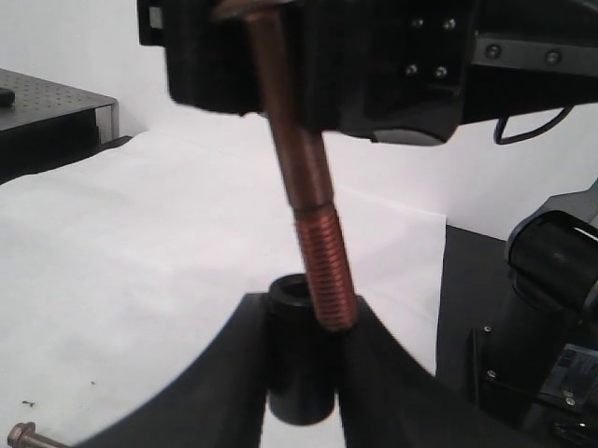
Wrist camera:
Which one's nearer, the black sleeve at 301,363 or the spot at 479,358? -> The black sleeve at 301,363
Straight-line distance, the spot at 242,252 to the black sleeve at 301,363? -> ~18.9 in
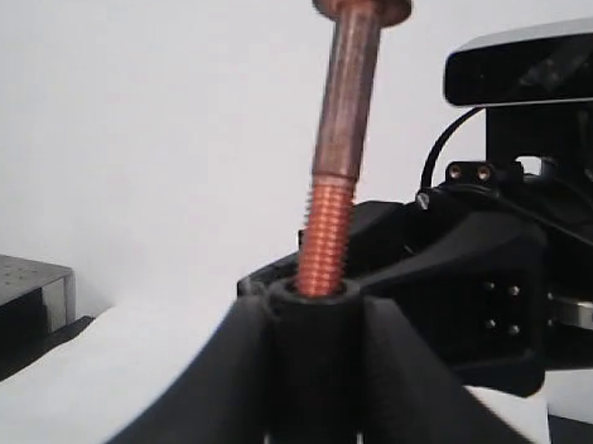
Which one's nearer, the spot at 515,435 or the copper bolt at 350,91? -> The spot at 515,435
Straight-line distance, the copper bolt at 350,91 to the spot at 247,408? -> ~2.1 in
